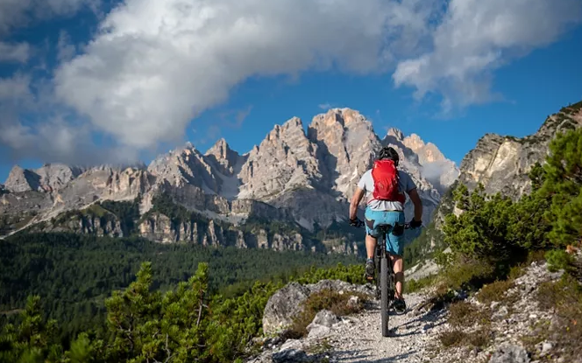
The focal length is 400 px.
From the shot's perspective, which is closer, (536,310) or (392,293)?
(536,310)

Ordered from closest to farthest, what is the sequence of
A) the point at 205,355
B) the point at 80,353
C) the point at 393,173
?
the point at 80,353, the point at 205,355, the point at 393,173

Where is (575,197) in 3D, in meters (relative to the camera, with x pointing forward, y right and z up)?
(6.08, 4.43, -0.25)

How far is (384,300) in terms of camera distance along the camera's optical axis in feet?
32.8

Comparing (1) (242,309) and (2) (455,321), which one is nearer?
(2) (455,321)

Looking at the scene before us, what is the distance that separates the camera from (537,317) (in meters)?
7.82

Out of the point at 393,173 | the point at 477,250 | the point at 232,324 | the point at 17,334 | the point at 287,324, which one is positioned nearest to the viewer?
the point at 17,334

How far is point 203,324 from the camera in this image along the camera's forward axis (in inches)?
300

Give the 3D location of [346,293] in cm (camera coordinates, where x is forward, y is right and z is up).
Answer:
(1717, 243, -489)

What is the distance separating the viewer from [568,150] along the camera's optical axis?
20.3ft

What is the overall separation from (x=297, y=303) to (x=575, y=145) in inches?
638

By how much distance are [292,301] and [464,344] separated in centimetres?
1325

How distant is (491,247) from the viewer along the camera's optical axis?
13284mm

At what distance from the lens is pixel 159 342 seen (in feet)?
22.3

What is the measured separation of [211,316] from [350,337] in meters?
4.86

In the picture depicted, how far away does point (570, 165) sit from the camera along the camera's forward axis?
20.5ft

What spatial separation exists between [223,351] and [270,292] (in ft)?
74.1

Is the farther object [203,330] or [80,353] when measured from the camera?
[203,330]

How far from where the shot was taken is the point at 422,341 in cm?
959

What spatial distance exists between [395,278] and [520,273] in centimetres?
455

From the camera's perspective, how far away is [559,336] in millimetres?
5872

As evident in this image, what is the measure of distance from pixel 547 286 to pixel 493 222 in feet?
14.4

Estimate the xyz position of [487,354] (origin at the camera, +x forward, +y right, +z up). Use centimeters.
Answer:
(716, 363, -320)
